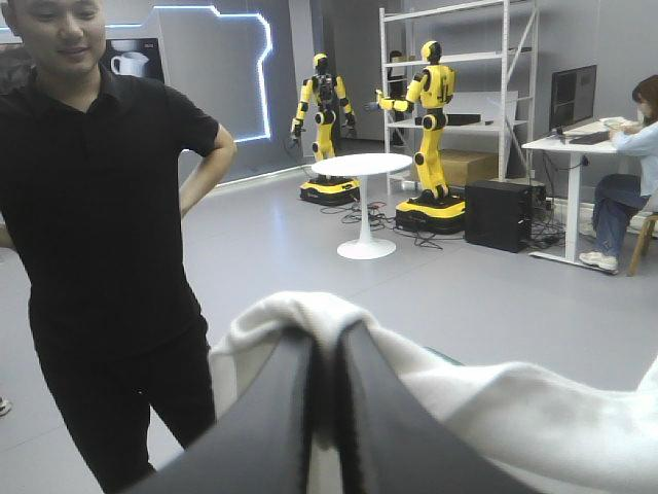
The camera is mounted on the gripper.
**Does the gap between the lens and the metal shelving rack at (381, 61) exceed 2 m?**
Yes.

**Based on this photo, what's the distance between the desk at (576, 144) and the computer tower at (499, 213)? I need it in m. Answer in a sentence.**
The actual distance between the desk at (576, 144) and the computer tower at (499, 213) is close to 0.8 m.

**Pixel (475, 152) closer than the desk at (576, 144)?**
No.

**Give an estimate of the distance between the metal shelving rack at (381, 61) and the monitor at (571, 95). I need it in m. Answer in a sentence.**
The direct distance between the metal shelving rack at (381, 61) and the monitor at (571, 95) works out to 2.2 m.

**Check whether the distance from the camera to the computer tower at (499, 213) exceeds 2.1 m.**
Yes.

**Looking from the camera, how much further away is the monitor at (571, 95) than pixel (111, 398)? I need it in m. Answer in a sentence.**
The extra depth of the monitor at (571, 95) over pixel (111, 398) is 2.0 m.

